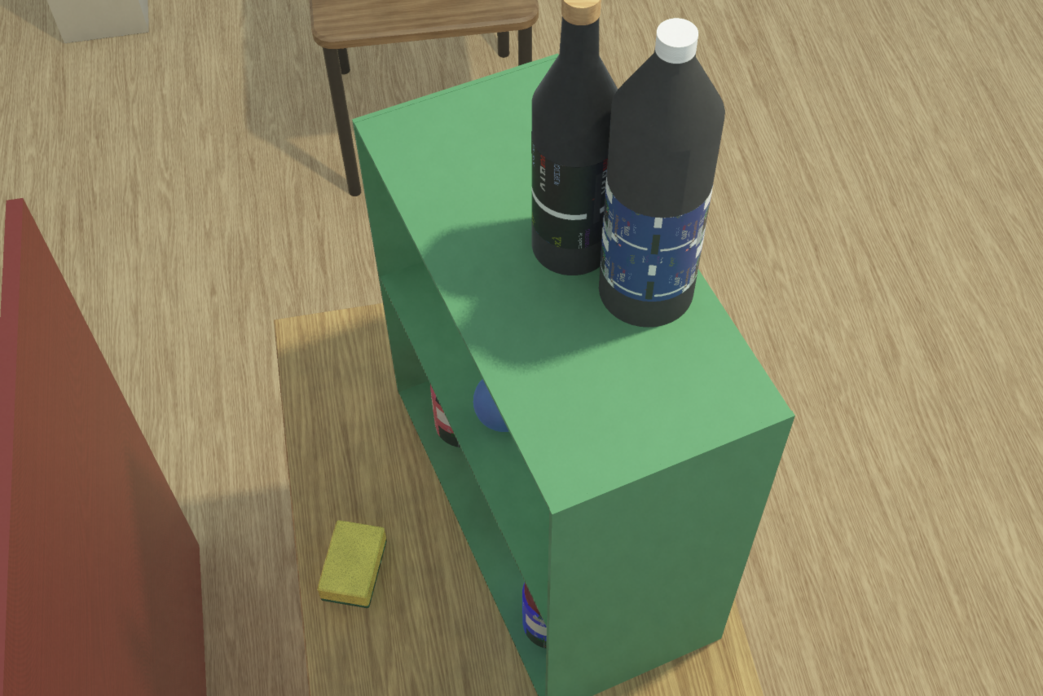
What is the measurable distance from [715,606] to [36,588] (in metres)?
0.736

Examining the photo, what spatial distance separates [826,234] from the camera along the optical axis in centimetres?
274.3

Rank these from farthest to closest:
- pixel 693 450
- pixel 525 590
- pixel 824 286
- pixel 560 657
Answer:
pixel 824 286, pixel 525 590, pixel 560 657, pixel 693 450

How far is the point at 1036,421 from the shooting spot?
248.2cm

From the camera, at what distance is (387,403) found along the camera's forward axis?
5.682ft

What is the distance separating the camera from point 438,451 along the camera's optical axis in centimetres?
168.4

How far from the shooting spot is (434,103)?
4.327ft

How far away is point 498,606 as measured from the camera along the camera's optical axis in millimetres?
1563

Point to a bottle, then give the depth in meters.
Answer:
(659, 181), 0.996 meters

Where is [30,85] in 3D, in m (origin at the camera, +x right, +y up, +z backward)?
(-1.153, 0.617, -3.010)

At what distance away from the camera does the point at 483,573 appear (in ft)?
5.209

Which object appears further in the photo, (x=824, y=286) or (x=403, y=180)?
(x=824, y=286)

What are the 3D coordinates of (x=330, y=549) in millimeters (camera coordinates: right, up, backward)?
(-235, -248, -1575)

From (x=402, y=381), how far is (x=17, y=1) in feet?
6.653

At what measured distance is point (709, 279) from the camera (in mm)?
2679

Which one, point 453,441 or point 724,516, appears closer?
point 724,516

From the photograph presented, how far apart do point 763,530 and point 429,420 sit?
895 mm

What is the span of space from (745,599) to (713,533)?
1.088 meters
